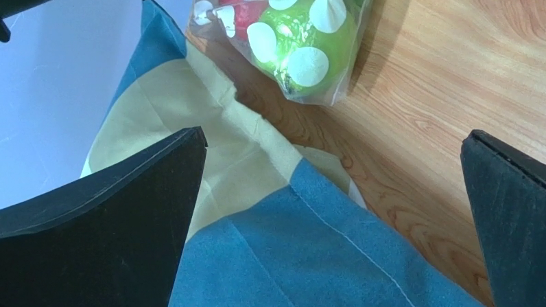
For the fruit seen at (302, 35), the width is 8.8cm.
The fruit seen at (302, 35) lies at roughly 32.9cm from the camera.
